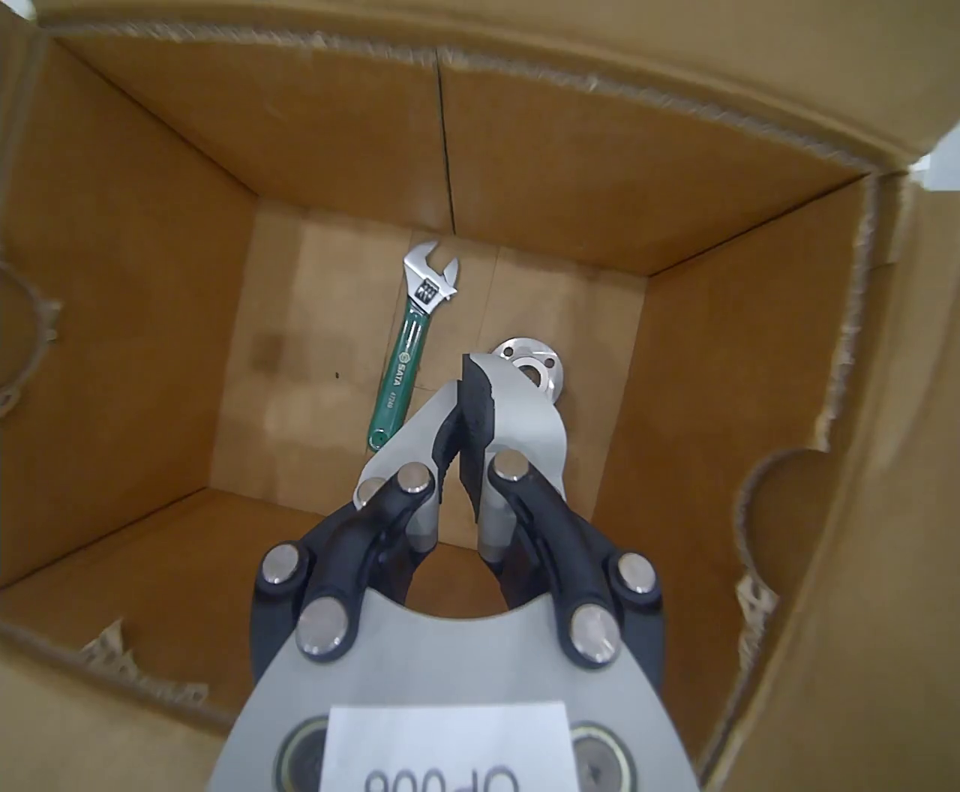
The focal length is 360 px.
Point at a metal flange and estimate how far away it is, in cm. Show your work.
Position in the image: (525, 355)
Endpoints: (508, 339), (563, 385)
Size in the image = sqrt((563 - 508)**2 + (385 - 339)**2) = 72 px
Actual size ~ 5.2 cm
Depth = focal length * actual size / size in the image = 360 * 5.2 / 72 = 26.0 cm
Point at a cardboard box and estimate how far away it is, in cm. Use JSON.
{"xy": [600, 150], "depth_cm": 13.0}
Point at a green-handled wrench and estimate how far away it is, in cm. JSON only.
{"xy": [412, 341], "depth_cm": 25.4}
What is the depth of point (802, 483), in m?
0.112
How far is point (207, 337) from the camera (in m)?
0.245
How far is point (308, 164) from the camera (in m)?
0.192
